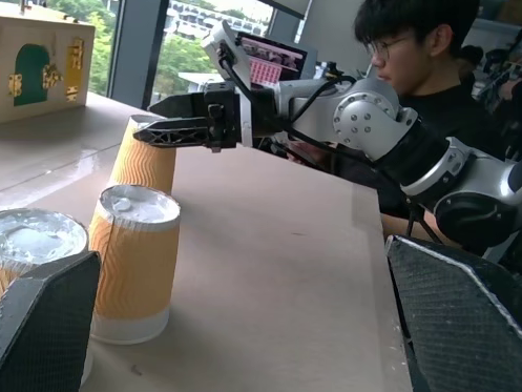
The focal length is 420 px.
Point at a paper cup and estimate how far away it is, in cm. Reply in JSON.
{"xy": [136, 221], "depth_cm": 23.9}
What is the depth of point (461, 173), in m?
0.383
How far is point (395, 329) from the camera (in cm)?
36.1
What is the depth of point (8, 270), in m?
0.182
